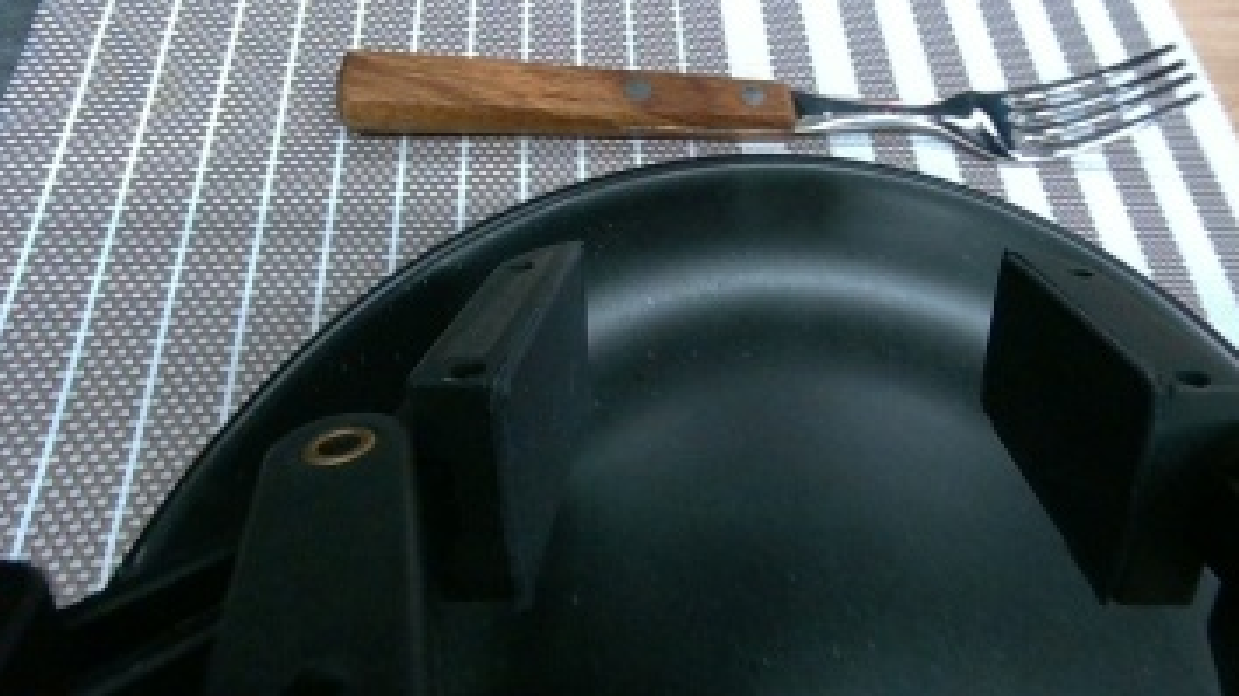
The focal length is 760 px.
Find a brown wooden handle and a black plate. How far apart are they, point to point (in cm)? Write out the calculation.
Brown wooden handle: at (407, 96), depth: about 15.7 cm
Black plate: at (806, 543), depth: about 13.7 cm
Difference in the image plane: about 11.8 cm
Depth difference = 15.7 - 13.7 = 2.0 cm
Total distance = sqrt(difference in the image plane^2 + depth difference^2) = sqrt(11.8^2 + 2.0^2) = 12.0 cm
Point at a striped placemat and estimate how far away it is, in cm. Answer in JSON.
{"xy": [194, 218], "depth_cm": 15.0}
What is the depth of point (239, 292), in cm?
14.5
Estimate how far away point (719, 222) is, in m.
0.148
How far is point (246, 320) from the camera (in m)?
0.143
